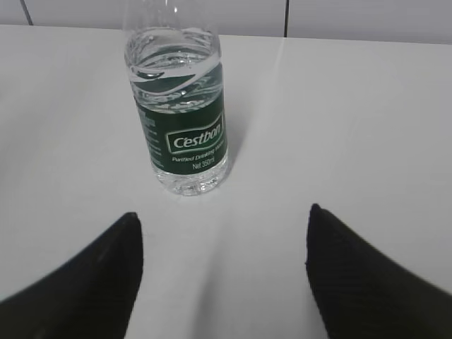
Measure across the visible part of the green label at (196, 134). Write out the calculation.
Real size ≈ 5.6 cm
Edges: (146, 140), (225, 131)
Size in the image = sqrt((225 - 146)^2 + (140 - 131)^2) = 80 px
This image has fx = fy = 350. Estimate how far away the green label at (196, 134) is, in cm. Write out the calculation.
Depth = focal length * real size / size in the image = 350 * 5.6 / 80 = 24.5 cm
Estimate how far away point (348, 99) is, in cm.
35.4
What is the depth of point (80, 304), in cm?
7.1
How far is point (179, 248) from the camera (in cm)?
23.5
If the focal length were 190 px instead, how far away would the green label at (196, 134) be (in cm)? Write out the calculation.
Depth = focal length * real size / size in the image = 190 * 5.6 / 80 = 13.3 cm
